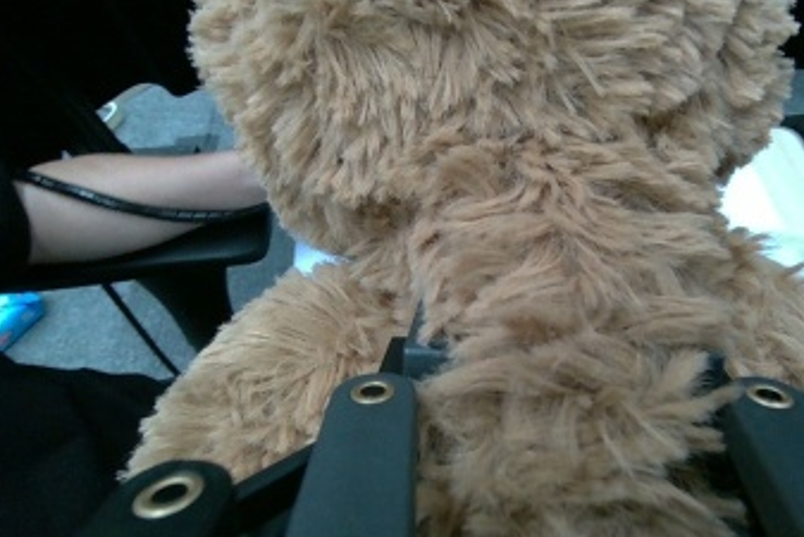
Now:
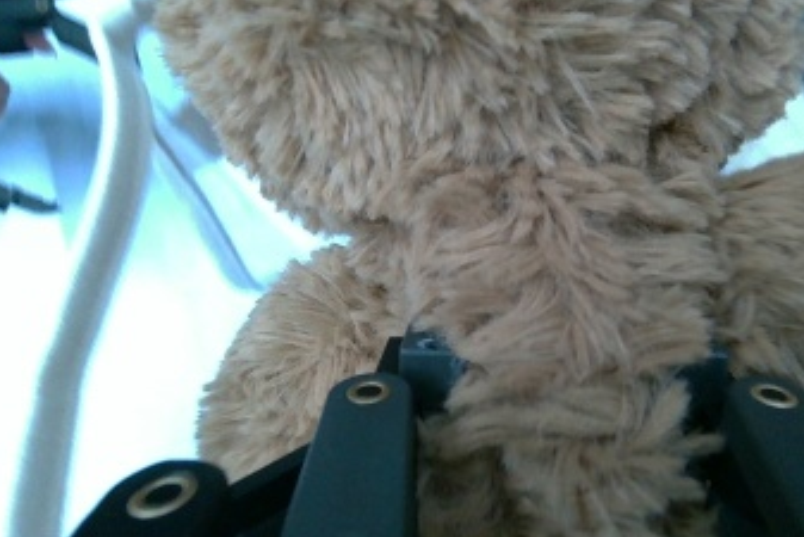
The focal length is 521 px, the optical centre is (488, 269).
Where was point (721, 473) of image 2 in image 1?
on the gripper
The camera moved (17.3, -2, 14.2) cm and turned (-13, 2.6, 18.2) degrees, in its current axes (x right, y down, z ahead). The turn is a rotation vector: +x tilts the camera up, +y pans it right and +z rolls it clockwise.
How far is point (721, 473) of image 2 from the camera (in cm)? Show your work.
Same point in image 1: it moves with the camera, so can't triangulate
Estimated depth ≈ 7.2 cm
